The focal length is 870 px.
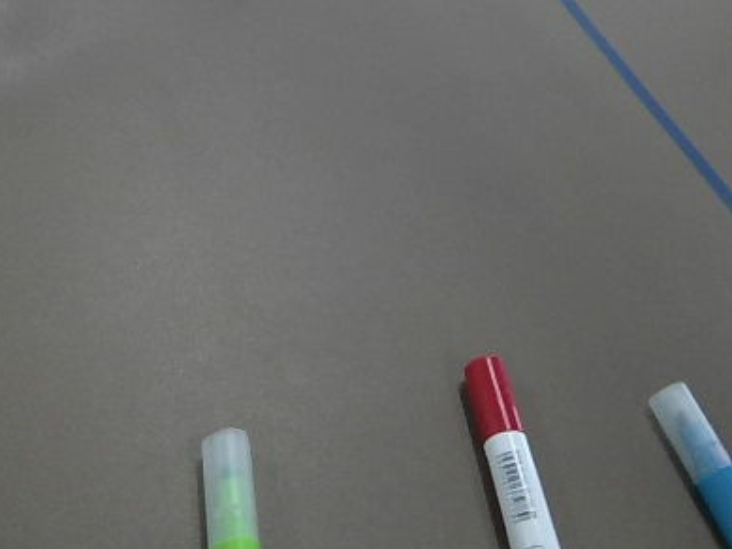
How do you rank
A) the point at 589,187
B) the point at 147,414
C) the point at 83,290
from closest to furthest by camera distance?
the point at 147,414, the point at 83,290, the point at 589,187

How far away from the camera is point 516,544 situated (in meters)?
0.285

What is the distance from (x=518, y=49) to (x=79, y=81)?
243mm

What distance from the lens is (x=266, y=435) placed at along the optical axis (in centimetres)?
30.0

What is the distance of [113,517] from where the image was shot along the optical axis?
0.881 ft

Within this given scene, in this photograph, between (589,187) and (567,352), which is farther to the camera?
(589,187)

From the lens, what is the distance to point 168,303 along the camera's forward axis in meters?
0.322

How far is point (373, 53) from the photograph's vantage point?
45.3 cm

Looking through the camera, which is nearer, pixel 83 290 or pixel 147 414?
pixel 147 414

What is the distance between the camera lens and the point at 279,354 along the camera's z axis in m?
0.322

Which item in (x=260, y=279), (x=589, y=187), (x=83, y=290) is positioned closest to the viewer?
(x=83, y=290)

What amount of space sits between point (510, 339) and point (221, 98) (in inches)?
6.74

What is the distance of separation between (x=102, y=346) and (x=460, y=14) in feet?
0.984

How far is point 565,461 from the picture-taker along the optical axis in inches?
12.87

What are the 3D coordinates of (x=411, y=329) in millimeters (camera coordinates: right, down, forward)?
(18, 22, 346)

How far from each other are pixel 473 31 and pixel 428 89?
0.070m

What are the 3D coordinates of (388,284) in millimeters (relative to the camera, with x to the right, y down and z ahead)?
(9, 4, 357)

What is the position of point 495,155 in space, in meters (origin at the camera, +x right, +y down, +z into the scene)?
(0.063, -0.059, 0.428)

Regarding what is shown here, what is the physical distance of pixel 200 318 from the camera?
0.322m

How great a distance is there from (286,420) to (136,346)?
0.194ft

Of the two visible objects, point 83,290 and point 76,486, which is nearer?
point 76,486

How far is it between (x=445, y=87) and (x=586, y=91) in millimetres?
88

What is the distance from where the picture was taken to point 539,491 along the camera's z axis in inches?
11.76
